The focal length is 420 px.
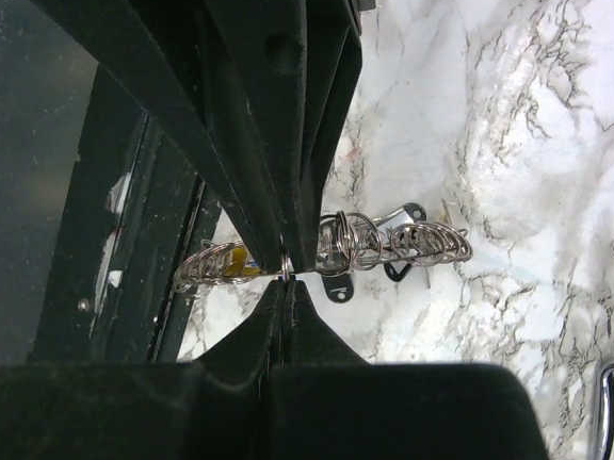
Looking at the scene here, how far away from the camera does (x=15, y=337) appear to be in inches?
16.30

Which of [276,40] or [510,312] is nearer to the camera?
[276,40]

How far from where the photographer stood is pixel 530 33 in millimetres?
291

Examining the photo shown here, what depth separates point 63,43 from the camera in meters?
0.383

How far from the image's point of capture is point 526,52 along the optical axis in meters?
0.292

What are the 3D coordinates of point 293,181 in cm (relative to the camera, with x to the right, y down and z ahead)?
(-0.4, -1.3, 11.7)

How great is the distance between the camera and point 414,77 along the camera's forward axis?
1.021 feet

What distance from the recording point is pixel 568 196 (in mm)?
289

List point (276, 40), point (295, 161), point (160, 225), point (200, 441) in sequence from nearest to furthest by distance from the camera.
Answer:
1. point (200, 441)
2. point (276, 40)
3. point (295, 161)
4. point (160, 225)

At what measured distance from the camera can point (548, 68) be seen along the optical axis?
28.9cm

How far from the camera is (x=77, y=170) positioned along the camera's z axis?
38.6 cm

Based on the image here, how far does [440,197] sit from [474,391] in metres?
0.293

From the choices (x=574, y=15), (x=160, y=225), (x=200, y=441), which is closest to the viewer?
(x=200, y=441)

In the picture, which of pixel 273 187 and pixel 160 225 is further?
pixel 160 225

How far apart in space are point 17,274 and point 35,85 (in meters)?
0.184

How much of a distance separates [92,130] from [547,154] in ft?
1.237

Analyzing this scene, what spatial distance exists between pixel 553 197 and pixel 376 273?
5.34 inches

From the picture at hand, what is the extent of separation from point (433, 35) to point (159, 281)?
0.302m

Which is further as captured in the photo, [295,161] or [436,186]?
[436,186]

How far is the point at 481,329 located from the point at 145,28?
299 mm

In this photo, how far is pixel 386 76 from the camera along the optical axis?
316 millimetres

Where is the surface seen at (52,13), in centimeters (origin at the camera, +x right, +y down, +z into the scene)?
(-5.0, -4.3, 8.2)

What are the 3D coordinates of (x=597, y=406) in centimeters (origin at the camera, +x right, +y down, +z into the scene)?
(20.3, 12.3, 28.8)
